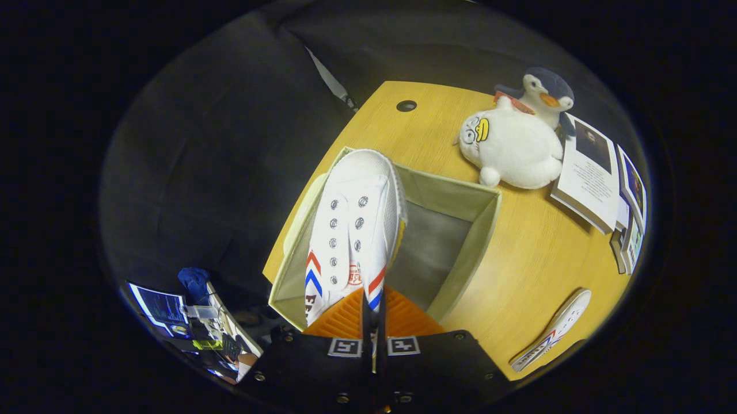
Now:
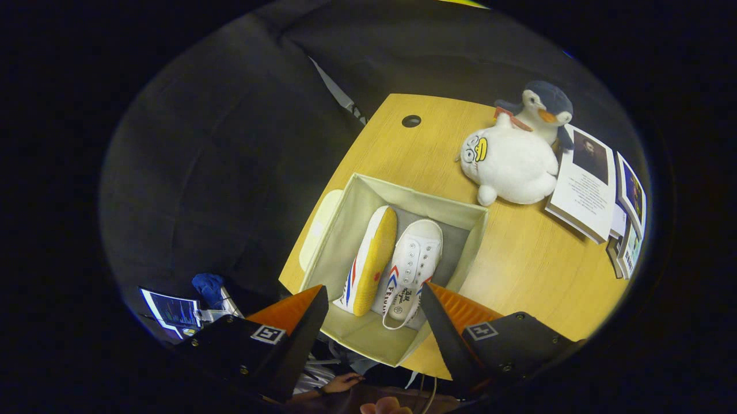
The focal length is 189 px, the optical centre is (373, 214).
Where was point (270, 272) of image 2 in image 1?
[254, 265]
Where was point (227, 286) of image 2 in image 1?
[212, 280]
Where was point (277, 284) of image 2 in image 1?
[261, 278]
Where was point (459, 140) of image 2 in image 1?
[457, 124]
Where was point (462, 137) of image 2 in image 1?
[460, 121]
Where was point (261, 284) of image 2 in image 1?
[246, 279]
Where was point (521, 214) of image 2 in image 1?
[524, 200]
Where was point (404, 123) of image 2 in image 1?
[399, 108]
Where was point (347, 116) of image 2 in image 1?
[340, 106]
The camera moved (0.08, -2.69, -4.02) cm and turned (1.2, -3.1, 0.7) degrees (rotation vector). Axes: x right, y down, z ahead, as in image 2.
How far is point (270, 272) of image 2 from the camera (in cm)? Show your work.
Match in image 1: (254, 265)
Lens distortion: too large to triangulate
Depth by eye ≈ 94.9 cm
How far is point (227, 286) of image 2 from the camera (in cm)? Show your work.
Match in image 1: (212, 280)
Lens distortion: too large to triangulate
Depth by eye ≈ 72.4 cm
